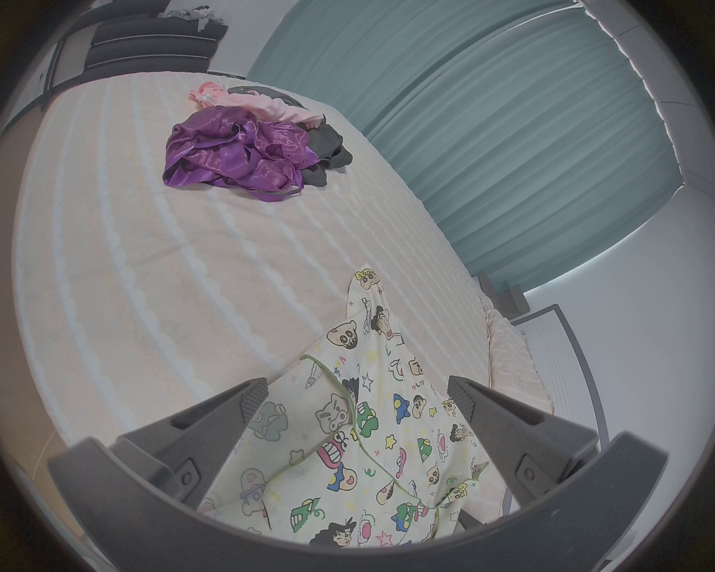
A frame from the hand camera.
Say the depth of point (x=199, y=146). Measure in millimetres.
193 mm

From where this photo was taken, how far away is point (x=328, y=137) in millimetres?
433 mm

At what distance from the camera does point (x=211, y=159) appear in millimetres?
212 mm

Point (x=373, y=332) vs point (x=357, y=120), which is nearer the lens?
point (x=373, y=332)

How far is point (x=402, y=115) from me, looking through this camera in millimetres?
1040 mm

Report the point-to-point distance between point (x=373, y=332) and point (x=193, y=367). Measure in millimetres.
252 mm

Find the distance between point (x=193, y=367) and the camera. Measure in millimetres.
145 mm

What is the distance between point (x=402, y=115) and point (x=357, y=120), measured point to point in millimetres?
340 mm

